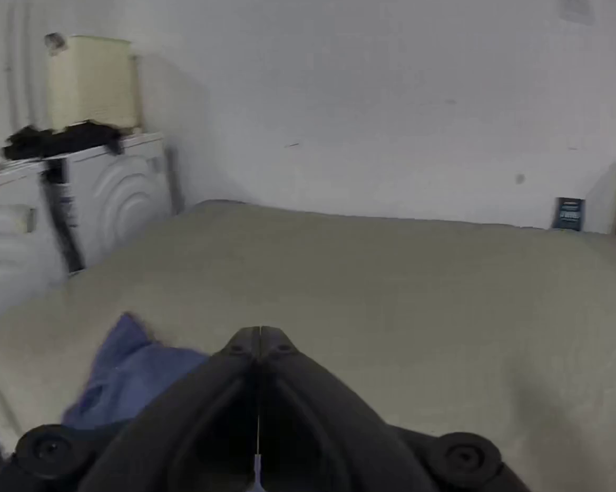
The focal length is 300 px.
How far away does the spot at (223, 202) sit from the point where this was shot? In meters, please.
1.283
Give the depth of the spot at (417, 109) relative to the camera. In meters, please.
1.052
i need the depth for the spot at (467, 72)
In meters, please.
0.931
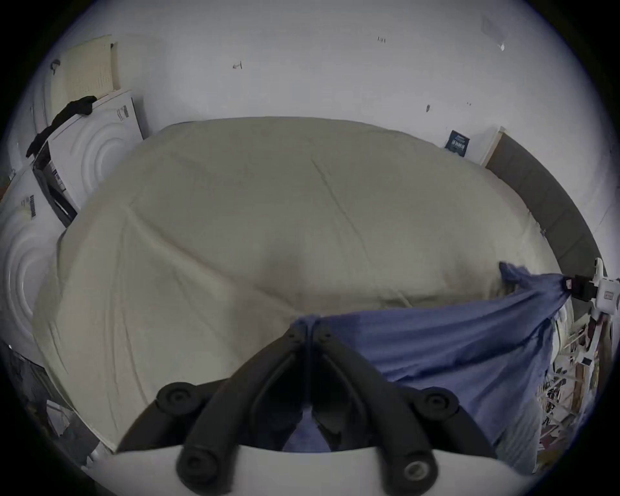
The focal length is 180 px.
How far away does the spot at (221, 268) sit from the point where this was shot? In meters, please.
0.236
Give the depth of the spot at (397, 155) relative to the camera. In meters, please.
0.527
i need the depth for the spot at (269, 245)
In meters, please.
0.264
